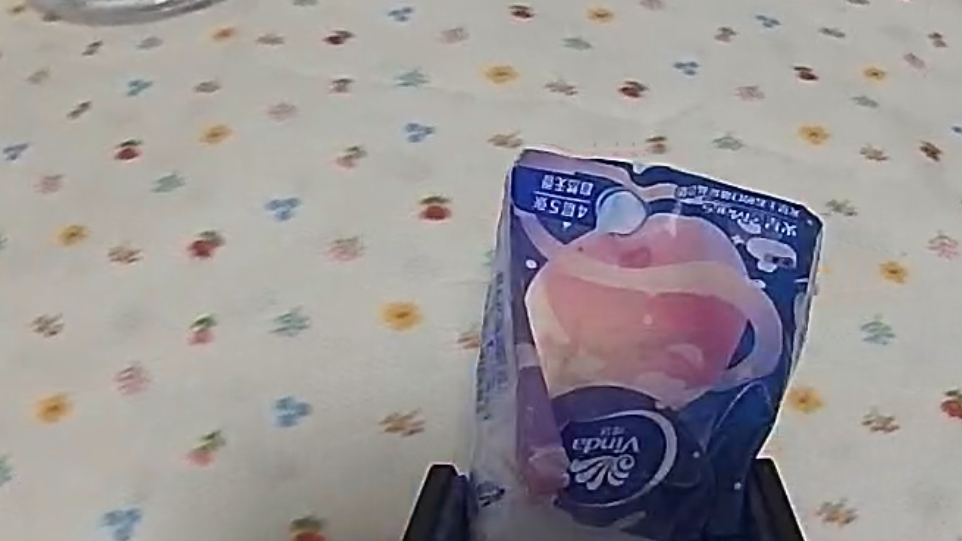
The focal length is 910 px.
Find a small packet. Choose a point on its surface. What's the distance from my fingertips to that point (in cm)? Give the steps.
Where the fingertips would meet: pixel (593, 496), depth: about 13.1 cm
Small packet: pixel (649, 297), depth: about 13.0 cm
Forward = object depth - fingertip depth = 13.0 - 13.1 = -0.1 cm
Right of the fingertips: about 0.8 cm
Down from the fingertips: about -2.9 cm
Total distance = sqrt(forward^2 + right^2 + down^2) = sqrt((-0.1)^2 + 0.8^2 + (-2.9)^2) = 3.0 cm
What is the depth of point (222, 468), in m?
0.164
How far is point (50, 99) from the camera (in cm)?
23.1
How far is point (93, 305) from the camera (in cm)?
18.6
